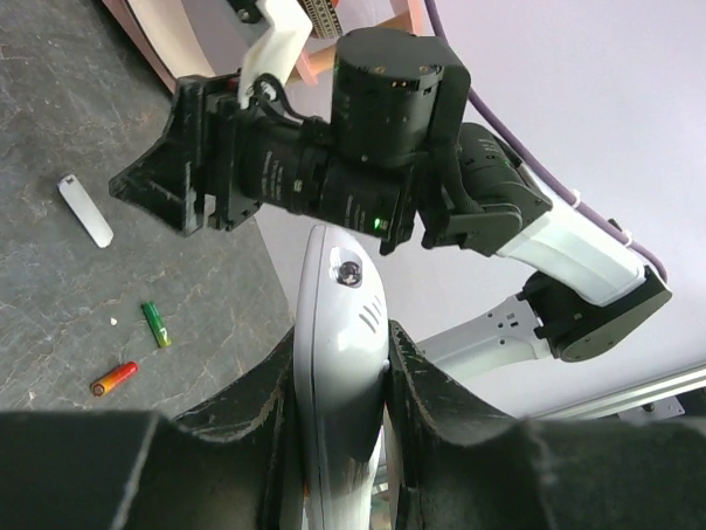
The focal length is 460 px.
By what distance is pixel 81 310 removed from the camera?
0.334m

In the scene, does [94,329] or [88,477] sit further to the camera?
[94,329]

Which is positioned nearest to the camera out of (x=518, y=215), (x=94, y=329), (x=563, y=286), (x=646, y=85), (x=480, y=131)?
(x=518, y=215)

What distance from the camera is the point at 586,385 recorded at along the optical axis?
848 mm

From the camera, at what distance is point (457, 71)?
0.764 ft

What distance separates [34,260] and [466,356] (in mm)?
401

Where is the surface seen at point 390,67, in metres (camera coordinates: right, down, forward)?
(0.018, -0.095, 0.220)

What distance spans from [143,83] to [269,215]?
0.320m

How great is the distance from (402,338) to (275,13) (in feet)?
0.709

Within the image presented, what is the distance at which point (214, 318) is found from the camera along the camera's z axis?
1.739 feet

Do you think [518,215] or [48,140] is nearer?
[518,215]

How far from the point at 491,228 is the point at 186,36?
1.880ft

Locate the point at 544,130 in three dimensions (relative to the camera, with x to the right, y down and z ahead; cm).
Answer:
(32.9, -23.1, 78.8)

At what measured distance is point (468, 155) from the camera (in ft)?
0.985

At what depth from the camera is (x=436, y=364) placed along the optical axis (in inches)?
19.86

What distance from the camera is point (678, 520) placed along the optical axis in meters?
0.029

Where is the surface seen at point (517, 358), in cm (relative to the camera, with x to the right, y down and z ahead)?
(17.7, 10.1, 49.1)

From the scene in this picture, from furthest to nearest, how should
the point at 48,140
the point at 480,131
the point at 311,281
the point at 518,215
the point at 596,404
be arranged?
the point at 596,404 > the point at 48,140 > the point at 480,131 > the point at 518,215 > the point at 311,281

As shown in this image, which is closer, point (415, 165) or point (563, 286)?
point (415, 165)

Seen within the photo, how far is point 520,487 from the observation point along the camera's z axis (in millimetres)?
35

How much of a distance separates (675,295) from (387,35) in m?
0.808

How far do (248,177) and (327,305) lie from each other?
0.215m

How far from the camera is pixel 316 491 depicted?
10.6 cm
